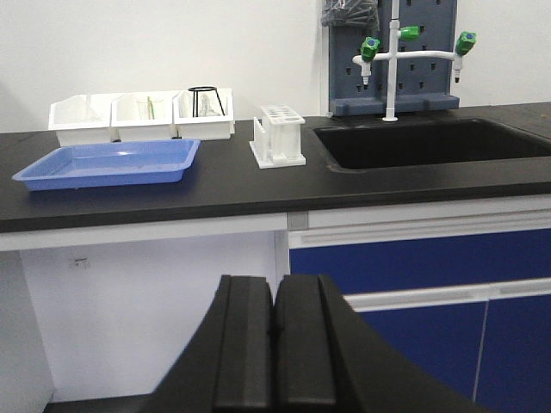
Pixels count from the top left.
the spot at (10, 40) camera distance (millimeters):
1284
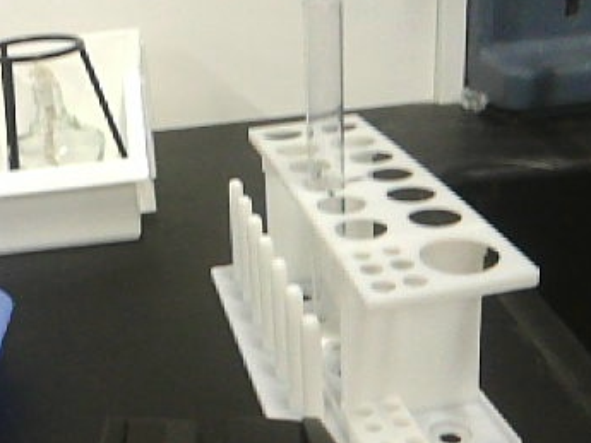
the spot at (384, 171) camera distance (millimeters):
443
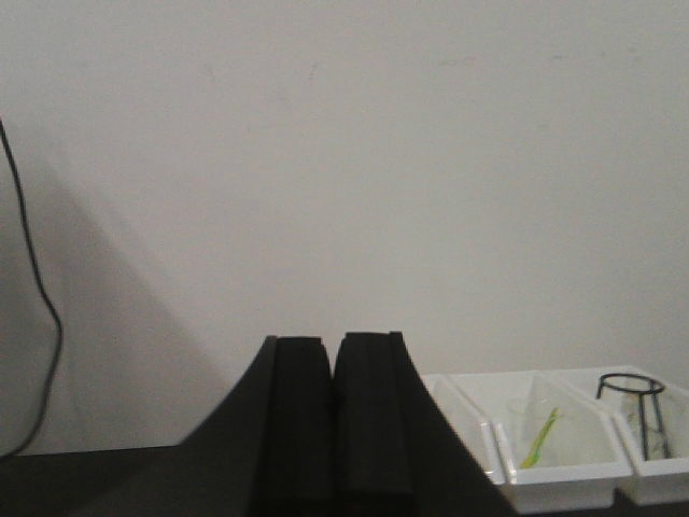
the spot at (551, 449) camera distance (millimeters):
772
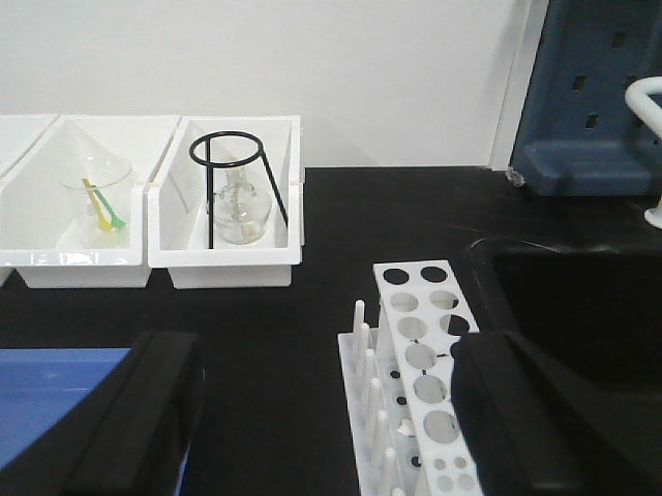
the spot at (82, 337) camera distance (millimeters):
518
